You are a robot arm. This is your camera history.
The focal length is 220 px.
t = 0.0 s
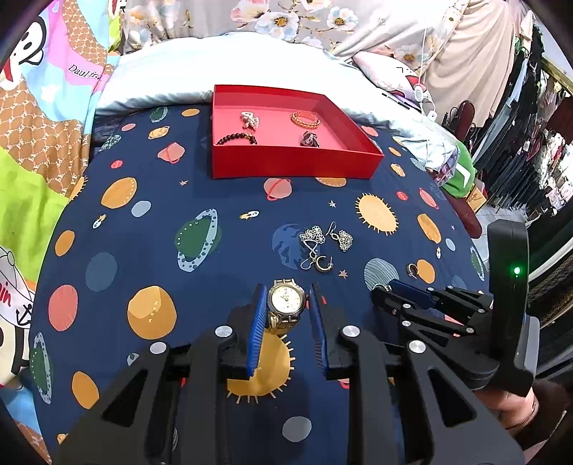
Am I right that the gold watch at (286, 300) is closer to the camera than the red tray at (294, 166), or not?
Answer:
yes
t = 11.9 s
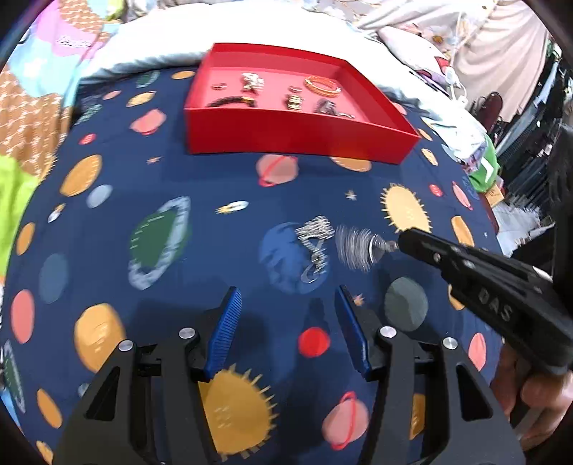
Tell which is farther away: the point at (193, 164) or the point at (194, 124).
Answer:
point at (193, 164)
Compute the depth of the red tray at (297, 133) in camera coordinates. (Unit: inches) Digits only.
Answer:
7.1
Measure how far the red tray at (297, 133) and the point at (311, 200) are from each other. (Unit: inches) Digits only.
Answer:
2.5
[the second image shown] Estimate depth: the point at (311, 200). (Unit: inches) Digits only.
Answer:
7.1
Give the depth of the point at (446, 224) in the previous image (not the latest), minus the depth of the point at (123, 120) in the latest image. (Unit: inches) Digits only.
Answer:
5.5
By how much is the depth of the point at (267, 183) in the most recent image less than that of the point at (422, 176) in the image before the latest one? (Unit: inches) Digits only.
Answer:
9.0
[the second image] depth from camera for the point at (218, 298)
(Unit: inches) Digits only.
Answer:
5.1
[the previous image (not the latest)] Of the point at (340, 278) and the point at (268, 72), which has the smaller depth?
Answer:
point at (340, 278)
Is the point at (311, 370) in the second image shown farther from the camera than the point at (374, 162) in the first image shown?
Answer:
no
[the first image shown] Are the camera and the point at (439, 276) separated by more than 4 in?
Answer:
yes
